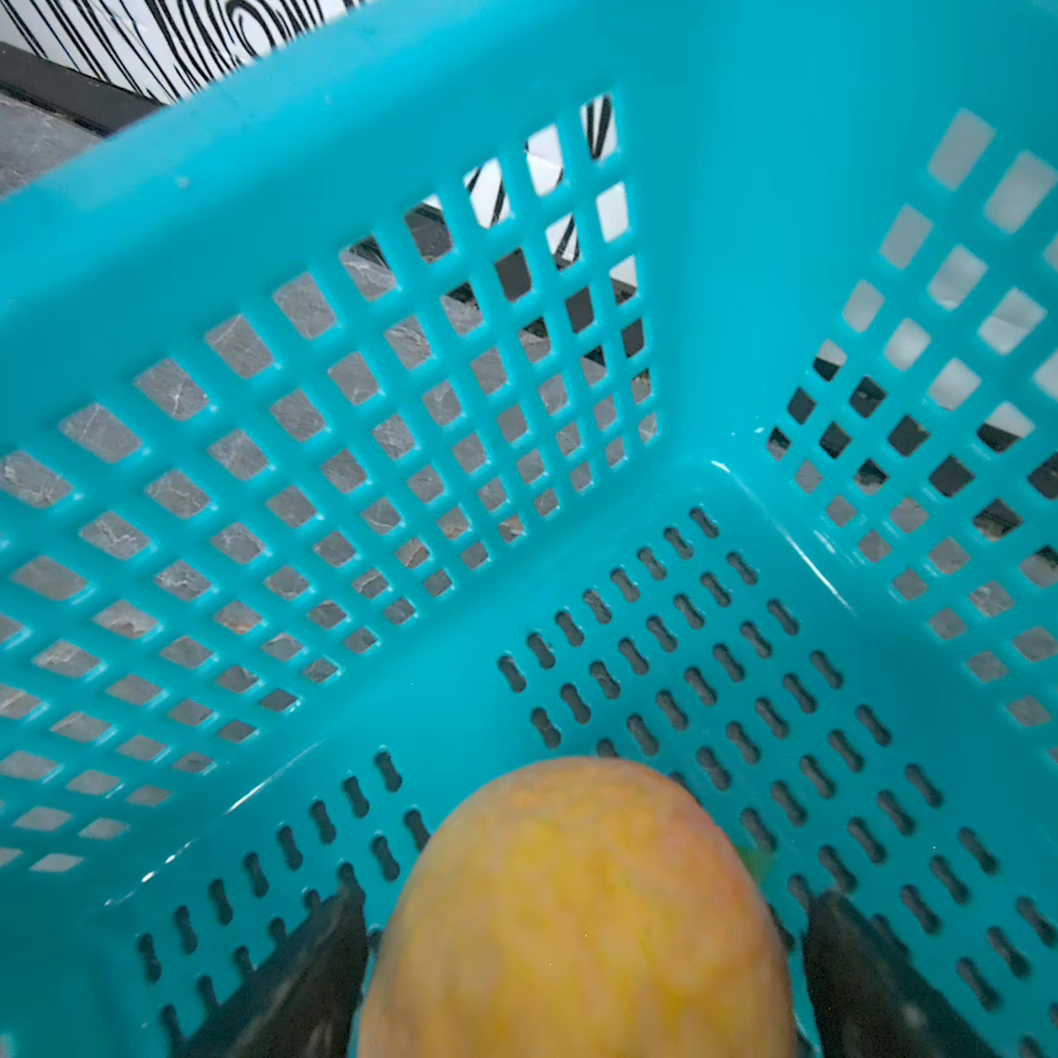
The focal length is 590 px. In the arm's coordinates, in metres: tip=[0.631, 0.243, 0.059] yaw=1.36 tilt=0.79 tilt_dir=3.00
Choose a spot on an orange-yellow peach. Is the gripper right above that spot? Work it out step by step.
Orange-yellow peach: pixel (580, 918)
Going straight down, the gripper lands at: (587, 863)
Offset right in the image ≈ 0.001 m
Offset up in the image ≈ -0.003 m
Image right, in the arm's axes = (cos(yaw), sin(yaw)) = (cos(1.36), sin(1.36)) = (0.209, 0.978)
Image up, in the arm's axes = (-sin(yaw), cos(yaw)) = (-0.978, 0.209)
Move = offset right × image right + offset up × image up = 0.001 × (0.209, 0.978) + (-0.003) × (-0.978, 0.209) = (0.003, 0.000) m
New position = tip + move = (0.631, 0.243) + (0.003, 0.000) = (0.634, 0.243) m
Distance to move = √(0.003² + 0.000²) = 0.003 m
Lined up (within 0.02 m)? 0.003 < 0.02, so yes
